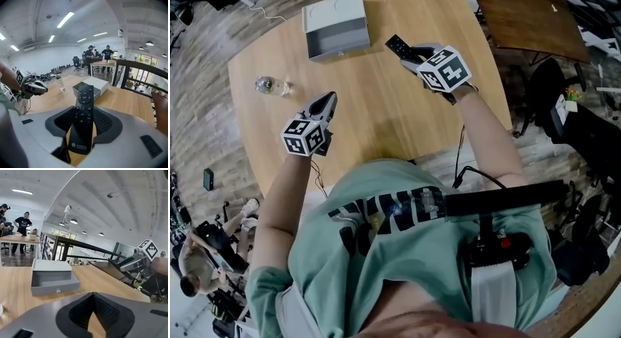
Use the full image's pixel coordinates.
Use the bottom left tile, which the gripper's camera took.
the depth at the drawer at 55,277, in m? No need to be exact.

Around 0.37 meters.

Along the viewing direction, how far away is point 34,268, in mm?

About 302 millimeters from the camera.

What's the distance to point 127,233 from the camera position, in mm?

About 5112 millimeters.

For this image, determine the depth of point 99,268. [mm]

I'd say 957 millimeters.

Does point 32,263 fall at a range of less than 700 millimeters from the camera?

nope

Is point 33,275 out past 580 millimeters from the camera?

nope

